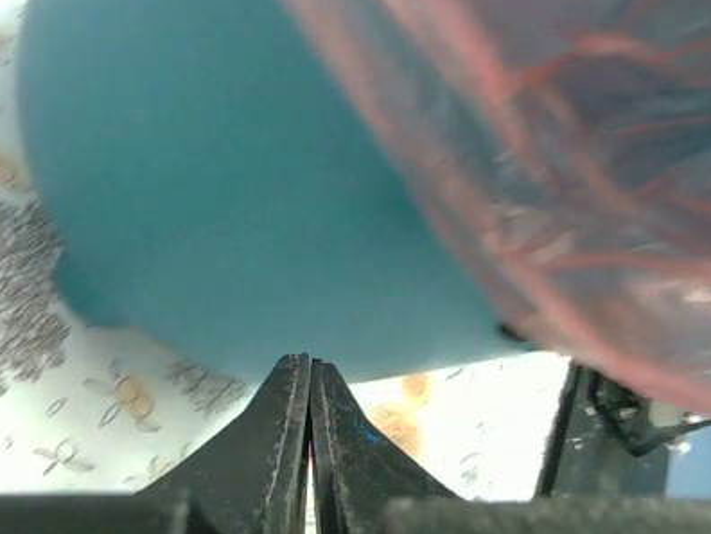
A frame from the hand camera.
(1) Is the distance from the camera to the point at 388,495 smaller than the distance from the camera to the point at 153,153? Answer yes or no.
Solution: yes
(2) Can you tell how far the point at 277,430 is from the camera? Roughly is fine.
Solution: 98 millimetres or so.
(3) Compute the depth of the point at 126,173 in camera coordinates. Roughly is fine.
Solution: Around 183 millimetres.
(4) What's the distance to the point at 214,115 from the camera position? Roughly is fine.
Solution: 157 millimetres from the camera.
